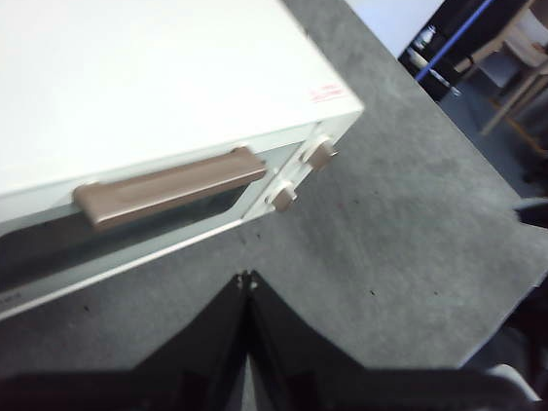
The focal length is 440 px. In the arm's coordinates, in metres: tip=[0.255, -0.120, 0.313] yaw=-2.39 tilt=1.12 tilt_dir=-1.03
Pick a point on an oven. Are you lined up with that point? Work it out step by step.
Oven: at (123, 107)
Where the gripper would land if lowered vertically: (155, 409)
Gap right in the picture ≈ -0.047 m
Gap up in the picture ≈ 0.175 m
Picture right, in the arm's axes = (cos(yaw), sin(yaw)) = (cos(-2.39), sin(-2.39)) = (-0.731, -0.683)
Picture up, in the arm's axes = (-sin(yaw), cos(yaw)) = (0.683, -0.731)
Move = gap right * picture right + gap up * picture up = -0.047 * (-0.731, -0.683) + 0.175 * (0.683, -0.731) = (0.154, -0.096) m
New position = tip + move = (0.255, -0.120) + (0.154, -0.096) = (0.409, -0.216) m
Length of the move = sqrt(0.154^2 + (-0.096)^2) = 0.181 m
Lined up (within 0.02 m)? 0.181 >= 0.02, so no
